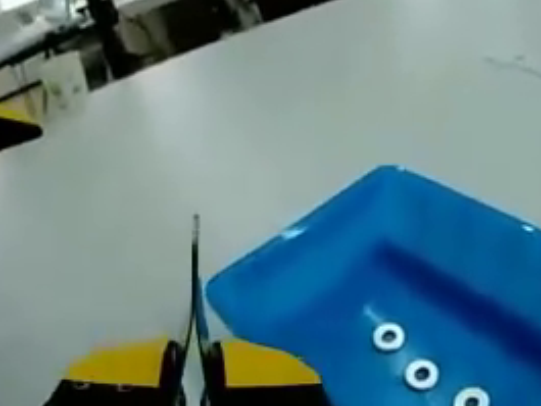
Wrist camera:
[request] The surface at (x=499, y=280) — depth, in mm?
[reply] 188 mm
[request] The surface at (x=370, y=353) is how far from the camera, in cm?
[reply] 19.7 cm
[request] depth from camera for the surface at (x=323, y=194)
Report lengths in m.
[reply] 0.310 m
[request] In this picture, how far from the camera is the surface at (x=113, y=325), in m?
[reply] 0.243 m
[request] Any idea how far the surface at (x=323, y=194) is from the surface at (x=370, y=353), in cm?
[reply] 13.9 cm
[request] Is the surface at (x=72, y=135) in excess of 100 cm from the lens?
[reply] No
